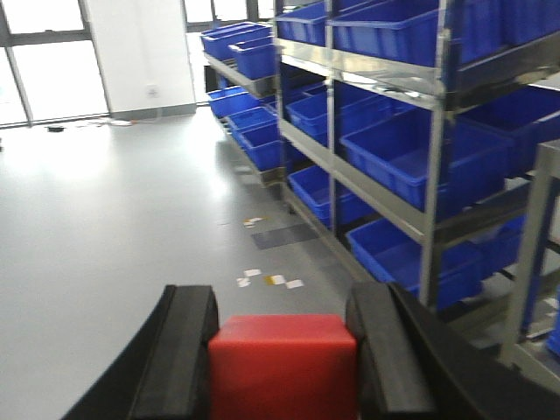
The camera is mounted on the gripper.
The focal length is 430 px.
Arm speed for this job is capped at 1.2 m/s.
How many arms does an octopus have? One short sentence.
An octopus has eight arms.
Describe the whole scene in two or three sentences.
A dark two-fingered gripper is at the bottom of the view with a red block-like object between its fingers. Beyond it is a smooth grey floor, with metal shelving full of blue bins along the right side. Bright windows and a white wall section are at the far end.
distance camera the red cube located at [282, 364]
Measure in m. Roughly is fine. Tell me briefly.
Somewhere near 0.1 m.
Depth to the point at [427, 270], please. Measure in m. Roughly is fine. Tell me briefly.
Roughly 1.2 m.
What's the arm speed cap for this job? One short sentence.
The arm speed is capped at 1.2 m/s.
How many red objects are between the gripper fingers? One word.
One
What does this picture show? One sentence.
It shows a gripper with a red object between its fingers, in a room with a grey floor and racks of blue bins.
